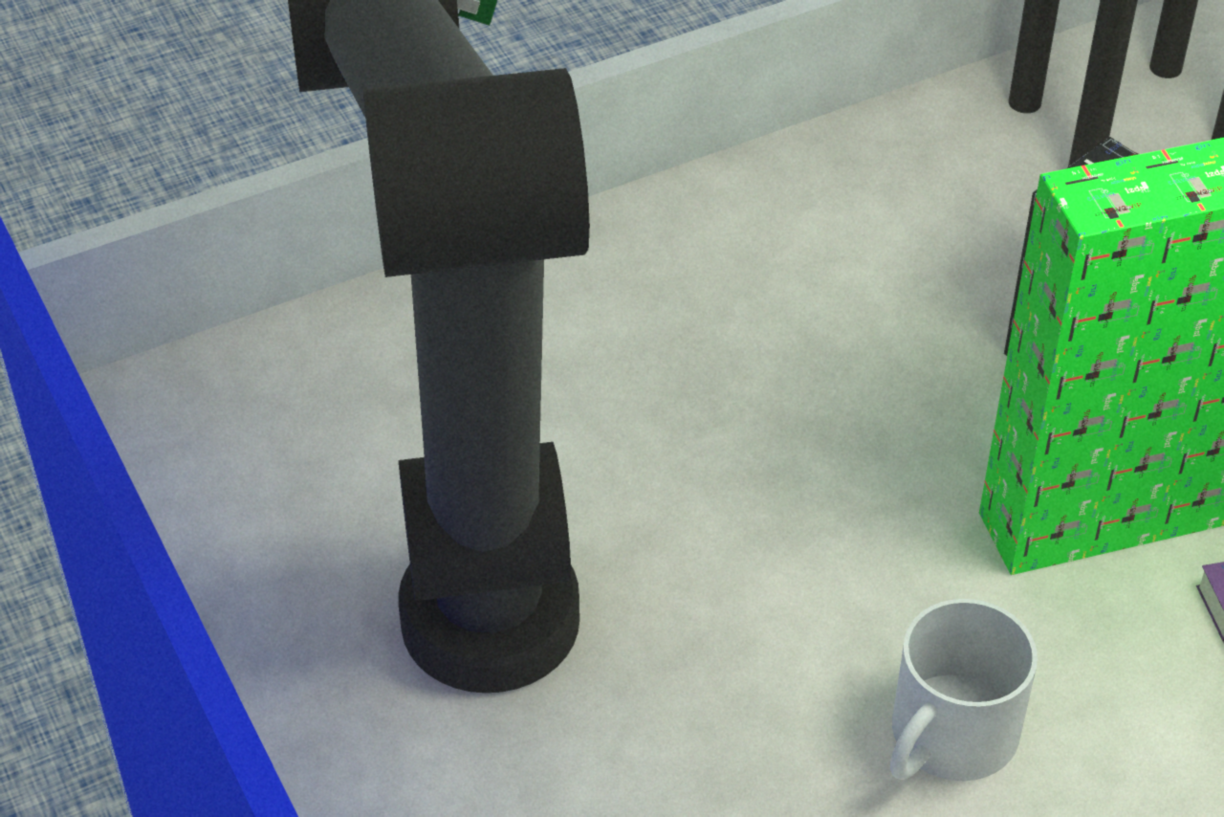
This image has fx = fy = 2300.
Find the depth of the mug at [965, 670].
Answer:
The camera is 1.47 m from the mug at [965, 670].
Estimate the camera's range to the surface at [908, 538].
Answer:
1.56 m.
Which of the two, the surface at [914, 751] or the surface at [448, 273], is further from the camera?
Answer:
It would be the surface at [914, 751].
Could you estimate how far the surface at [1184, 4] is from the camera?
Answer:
That's 1.83 m.
